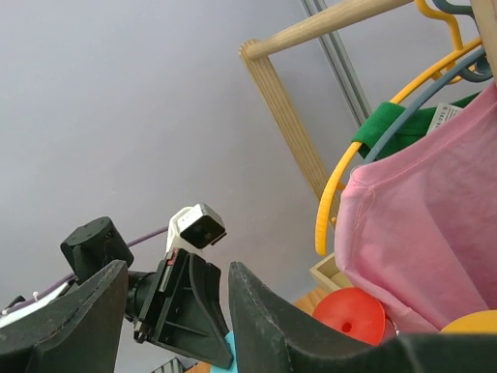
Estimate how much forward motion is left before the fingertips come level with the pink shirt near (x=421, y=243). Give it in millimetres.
I'd say 120 mm.
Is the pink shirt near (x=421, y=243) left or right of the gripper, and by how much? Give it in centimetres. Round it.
21 cm to the right, roughly.
